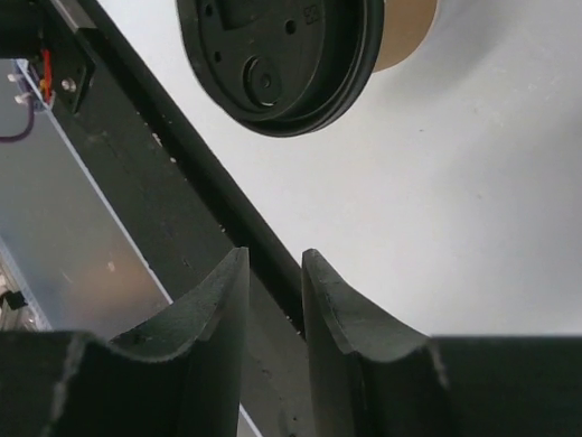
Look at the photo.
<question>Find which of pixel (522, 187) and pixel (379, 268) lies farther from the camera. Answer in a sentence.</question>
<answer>Between pixel (522, 187) and pixel (379, 268), the object deeper in the scene is pixel (379, 268).</answer>
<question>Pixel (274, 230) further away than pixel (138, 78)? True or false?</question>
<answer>False.</answer>
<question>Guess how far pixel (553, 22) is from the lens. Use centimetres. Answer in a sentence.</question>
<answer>From the lens, pixel (553, 22) is about 19.0 cm away.</answer>
